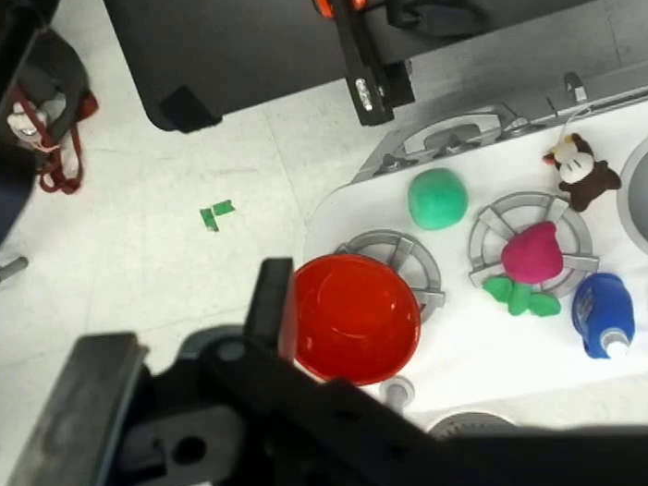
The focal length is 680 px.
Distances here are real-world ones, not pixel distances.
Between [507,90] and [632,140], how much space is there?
0.48 meters

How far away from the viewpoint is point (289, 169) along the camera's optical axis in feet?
4.35

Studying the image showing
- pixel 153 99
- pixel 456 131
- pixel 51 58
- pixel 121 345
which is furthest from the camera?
pixel 51 58

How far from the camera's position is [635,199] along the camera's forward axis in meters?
0.72

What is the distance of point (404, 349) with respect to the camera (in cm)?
78.1

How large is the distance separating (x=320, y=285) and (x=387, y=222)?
0.11 meters

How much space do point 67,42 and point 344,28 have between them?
1.11 meters

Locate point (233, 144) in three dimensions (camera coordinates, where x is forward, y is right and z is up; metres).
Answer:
(1.340, -0.177, 0.195)

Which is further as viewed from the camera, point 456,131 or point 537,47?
point 537,47

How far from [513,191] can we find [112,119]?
91.2 centimetres

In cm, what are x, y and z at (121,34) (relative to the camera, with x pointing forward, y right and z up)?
(47.8, -14.2, 14.7)

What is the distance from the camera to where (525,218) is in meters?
0.77

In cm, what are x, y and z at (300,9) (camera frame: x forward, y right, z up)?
(44.2, -1.5, 15.4)

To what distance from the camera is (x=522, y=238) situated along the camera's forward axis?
747mm

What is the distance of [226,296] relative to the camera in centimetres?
144.6

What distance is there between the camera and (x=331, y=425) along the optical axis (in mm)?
90

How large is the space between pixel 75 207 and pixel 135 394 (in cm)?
145.4

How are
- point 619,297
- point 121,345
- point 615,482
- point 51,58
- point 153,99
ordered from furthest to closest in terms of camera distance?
1. point 51,58
2. point 619,297
3. point 153,99
4. point 121,345
5. point 615,482

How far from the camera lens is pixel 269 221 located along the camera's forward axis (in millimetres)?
1369

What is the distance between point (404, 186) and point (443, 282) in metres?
0.13

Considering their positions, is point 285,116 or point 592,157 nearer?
point 592,157

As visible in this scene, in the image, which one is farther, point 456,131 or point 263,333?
point 456,131

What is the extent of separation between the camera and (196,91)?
47.9 centimetres
